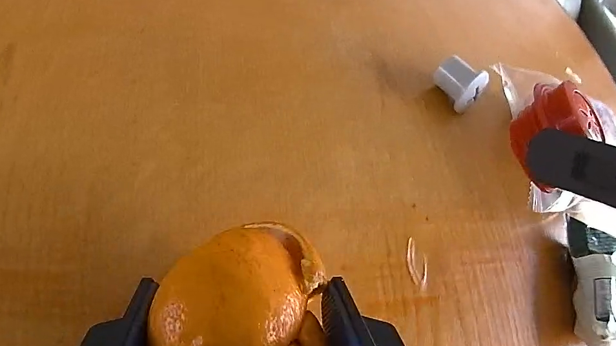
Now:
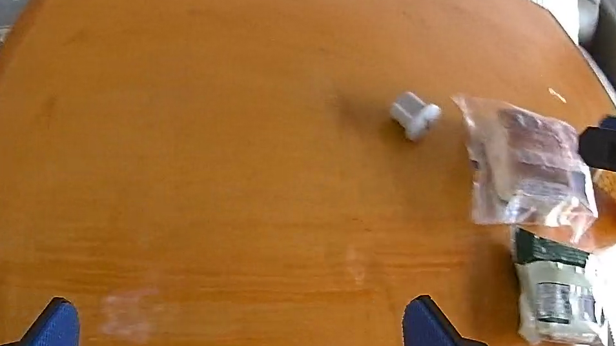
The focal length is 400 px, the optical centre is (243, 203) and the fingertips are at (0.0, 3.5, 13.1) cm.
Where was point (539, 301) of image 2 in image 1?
[596, 299]
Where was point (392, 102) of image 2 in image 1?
[437, 66]
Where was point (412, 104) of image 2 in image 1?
[460, 69]
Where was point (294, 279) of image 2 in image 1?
[349, 284]
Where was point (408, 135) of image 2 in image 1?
[454, 106]
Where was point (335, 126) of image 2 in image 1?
[374, 91]
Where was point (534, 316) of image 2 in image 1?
[591, 315]
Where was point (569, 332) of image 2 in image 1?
out of view
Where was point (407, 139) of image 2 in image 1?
[453, 110]
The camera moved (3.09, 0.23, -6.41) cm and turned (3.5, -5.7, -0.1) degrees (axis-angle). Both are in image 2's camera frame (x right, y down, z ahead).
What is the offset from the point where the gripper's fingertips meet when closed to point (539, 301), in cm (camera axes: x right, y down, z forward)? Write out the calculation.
Match in image 1: (596, 299)
Lens distortion: too large to triangulate
Depth by eye ≈ 19.5 cm
Right of the camera ≈ 18.6 cm
Down from the camera ≈ 6.2 cm
From the fingertips = (right, down, depth) − fingertips = (18.6, 6.2, 19.5) − (0.0, 3.5, 13.1) = (18.6, 2.7, 6.4) cm
Between the fingers? no
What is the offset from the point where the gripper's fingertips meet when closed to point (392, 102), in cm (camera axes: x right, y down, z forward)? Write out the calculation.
Match in image 1: (437, 66)
Lens distortion: too large to triangulate
Depth by eye ≈ 29.5 cm
Right of the camera ≈ 11.8 cm
Down from the camera ≈ -8.0 cm
From the fingertips = (right, down, depth) − fingertips = (11.8, -8.0, 29.5) − (0.0, 3.5, 13.1) = (11.8, -11.5, 16.4) cm
Between the fingers? no
